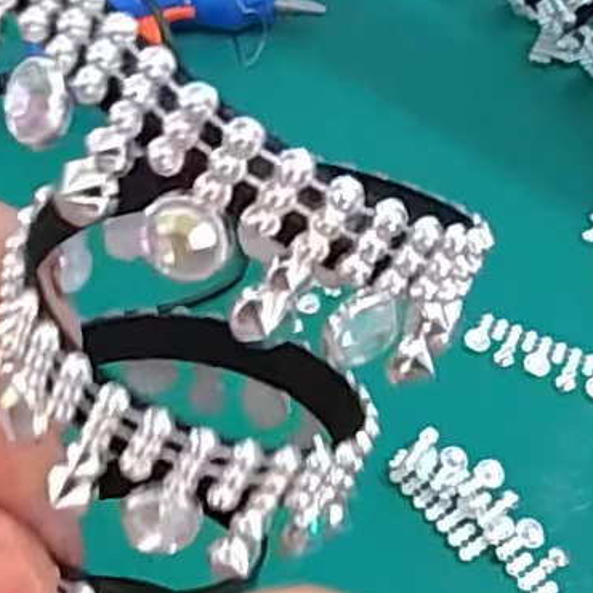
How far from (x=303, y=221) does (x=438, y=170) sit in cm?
31.9

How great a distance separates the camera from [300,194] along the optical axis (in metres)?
0.100

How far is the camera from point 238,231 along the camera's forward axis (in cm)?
10.3

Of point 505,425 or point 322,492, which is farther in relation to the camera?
point 505,425

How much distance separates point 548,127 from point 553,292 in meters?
0.098

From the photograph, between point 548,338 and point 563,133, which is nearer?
point 548,338

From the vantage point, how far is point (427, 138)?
42.5cm

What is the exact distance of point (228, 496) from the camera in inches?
4.71

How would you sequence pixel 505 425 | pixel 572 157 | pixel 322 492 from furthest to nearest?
1. pixel 572 157
2. pixel 505 425
3. pixel 322 492

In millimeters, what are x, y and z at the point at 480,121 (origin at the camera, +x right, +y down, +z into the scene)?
(83, -80, 446)

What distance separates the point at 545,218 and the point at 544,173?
0.089ft

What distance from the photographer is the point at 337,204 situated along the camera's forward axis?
0.330ft

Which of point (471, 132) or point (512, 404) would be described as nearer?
point (512, 404)

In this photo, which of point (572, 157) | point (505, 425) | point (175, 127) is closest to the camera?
point (175, 127)

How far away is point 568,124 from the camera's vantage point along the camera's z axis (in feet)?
1.494

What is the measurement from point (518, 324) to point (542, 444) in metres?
0.052

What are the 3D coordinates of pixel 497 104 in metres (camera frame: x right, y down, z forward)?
(0.094, -0.089, 0.458)

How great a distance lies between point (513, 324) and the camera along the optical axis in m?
0.379

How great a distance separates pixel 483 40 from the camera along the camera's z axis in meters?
0.494

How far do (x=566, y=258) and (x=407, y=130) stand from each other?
8.7cm

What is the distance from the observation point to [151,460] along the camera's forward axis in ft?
0.384

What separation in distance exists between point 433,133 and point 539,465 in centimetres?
15.9

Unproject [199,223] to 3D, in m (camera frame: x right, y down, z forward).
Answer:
(-0.010, -0.008, 0.102)
